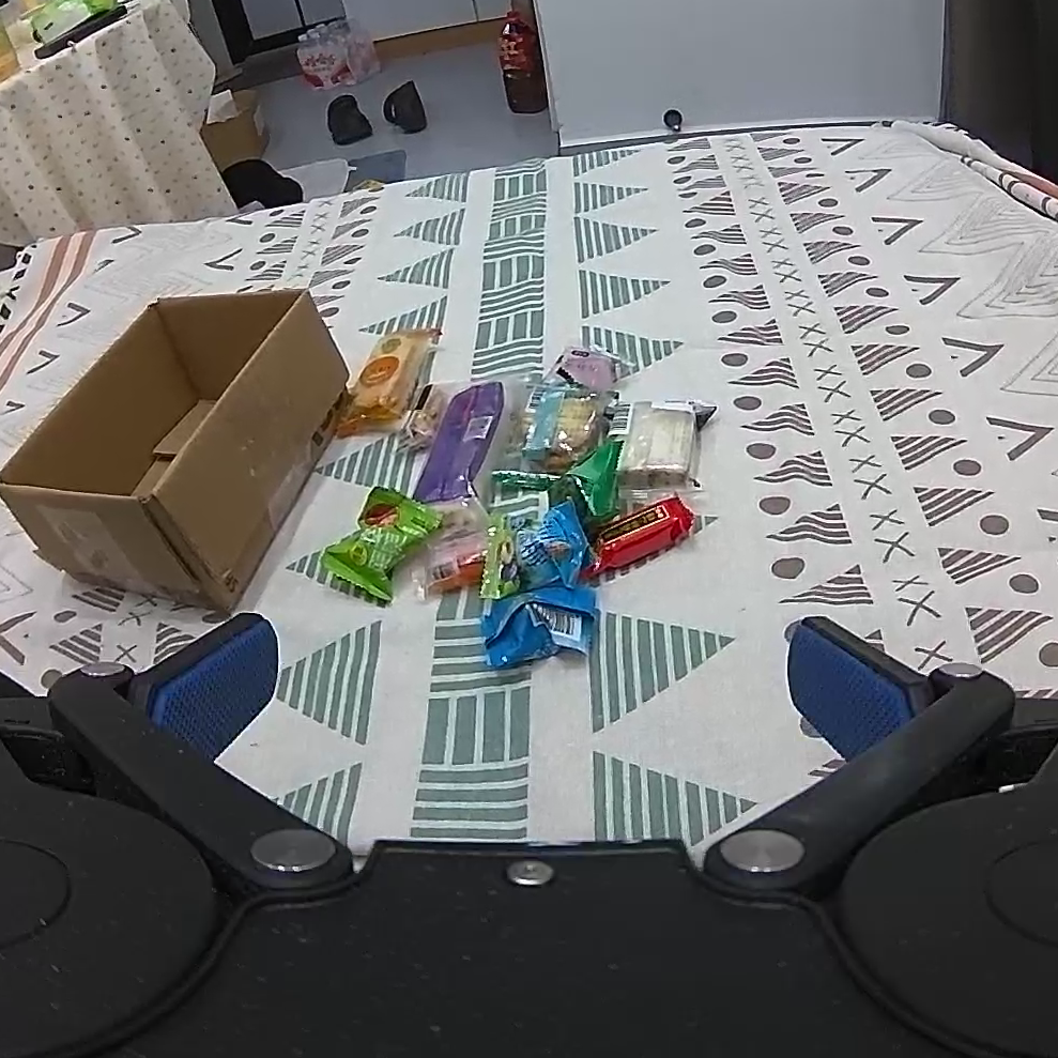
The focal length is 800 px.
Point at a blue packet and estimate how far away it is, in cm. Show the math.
Position in the image: (527, 628)
Edges: (484, 634), (596, 614)
Apparent size = sqrt((596 - 484)^2 + (634 - 614)^2) = 114 px
Real size: about 5.9 cm
Distance from the camera = focal length * real size / apparent size = 800 * 5.9 / 114 = 41.4 cm
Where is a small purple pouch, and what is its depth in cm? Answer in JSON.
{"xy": [474, 415], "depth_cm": 51.1}
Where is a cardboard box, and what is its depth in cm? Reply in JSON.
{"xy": [188, 532], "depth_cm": 39.9}
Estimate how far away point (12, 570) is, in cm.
50.5
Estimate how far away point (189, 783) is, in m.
0.064
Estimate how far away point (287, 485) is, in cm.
48.8
